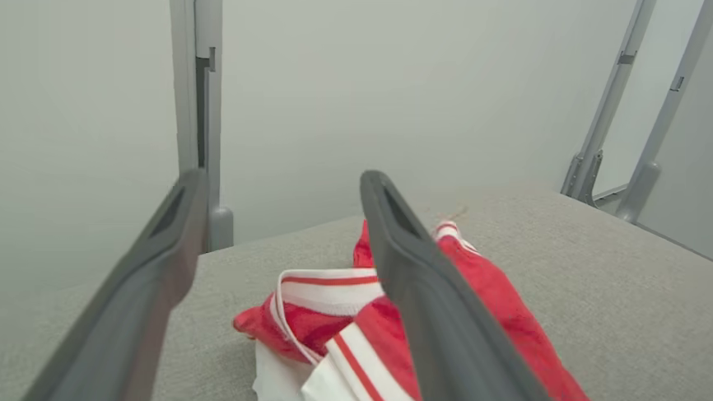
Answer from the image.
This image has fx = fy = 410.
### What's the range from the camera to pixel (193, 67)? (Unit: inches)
About 19.8 inches.

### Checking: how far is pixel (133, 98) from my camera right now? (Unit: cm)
47.5 centimeters from the camera.

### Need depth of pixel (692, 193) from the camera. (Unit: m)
Somewhere near 1.070 meters.

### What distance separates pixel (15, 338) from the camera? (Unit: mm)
Pixel (15, 338) sits about 242 millimeters away.

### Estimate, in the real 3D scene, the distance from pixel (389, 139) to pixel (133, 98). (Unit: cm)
45.2 centimeters

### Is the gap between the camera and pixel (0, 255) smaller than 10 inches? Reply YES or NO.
NO

